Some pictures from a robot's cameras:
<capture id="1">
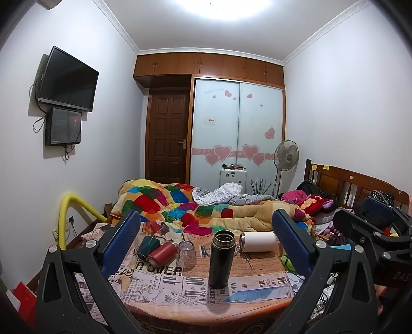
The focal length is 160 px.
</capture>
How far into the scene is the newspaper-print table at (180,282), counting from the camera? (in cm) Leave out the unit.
40.0

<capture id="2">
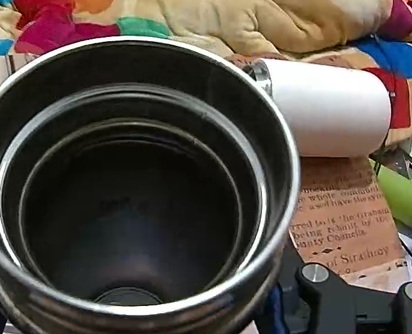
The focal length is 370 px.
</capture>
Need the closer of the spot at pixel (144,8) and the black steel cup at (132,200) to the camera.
black steel cup at (132,200)

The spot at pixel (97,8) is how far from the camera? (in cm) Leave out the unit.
58.1

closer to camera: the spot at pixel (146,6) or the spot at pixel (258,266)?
spot at pixel (258,266)

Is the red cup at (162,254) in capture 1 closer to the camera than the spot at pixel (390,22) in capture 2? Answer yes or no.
Yes.

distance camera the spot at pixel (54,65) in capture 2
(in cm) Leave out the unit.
8.9

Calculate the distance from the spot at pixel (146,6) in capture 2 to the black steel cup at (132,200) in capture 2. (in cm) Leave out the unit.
55.8

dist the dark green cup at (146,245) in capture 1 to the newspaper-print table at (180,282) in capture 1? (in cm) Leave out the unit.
18.3

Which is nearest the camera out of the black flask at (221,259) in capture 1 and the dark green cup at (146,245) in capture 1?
black flask

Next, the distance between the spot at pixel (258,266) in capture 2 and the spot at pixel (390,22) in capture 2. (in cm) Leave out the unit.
75.9

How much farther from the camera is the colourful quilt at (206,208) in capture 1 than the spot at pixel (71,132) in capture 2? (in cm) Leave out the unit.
99.9

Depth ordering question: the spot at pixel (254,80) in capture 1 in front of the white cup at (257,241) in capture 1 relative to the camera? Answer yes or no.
No.

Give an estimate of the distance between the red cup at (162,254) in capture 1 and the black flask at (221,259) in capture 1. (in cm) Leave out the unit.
23.5

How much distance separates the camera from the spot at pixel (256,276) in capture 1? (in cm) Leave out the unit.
42.6

